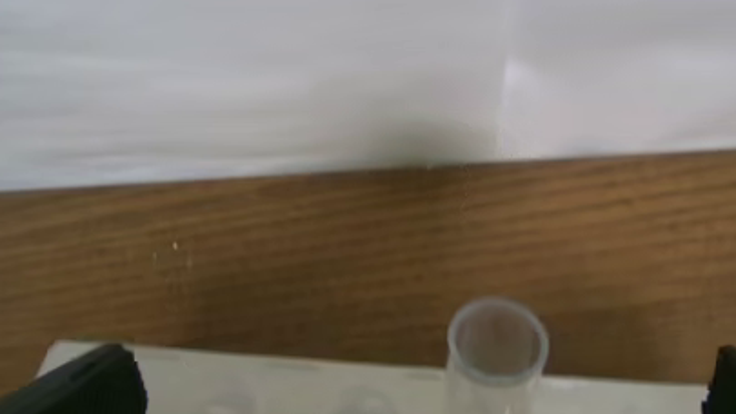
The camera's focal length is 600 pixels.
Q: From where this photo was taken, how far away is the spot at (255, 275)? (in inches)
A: 10.5 inches
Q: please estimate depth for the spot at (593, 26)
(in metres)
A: 0.221 metres
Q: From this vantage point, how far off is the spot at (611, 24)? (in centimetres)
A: 22.0 centimetres
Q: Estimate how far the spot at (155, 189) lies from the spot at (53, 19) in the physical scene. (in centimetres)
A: 9.6 centimetres
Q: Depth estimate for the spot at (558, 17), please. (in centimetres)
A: 21.9 centimetres
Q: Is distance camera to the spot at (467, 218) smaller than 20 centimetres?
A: no
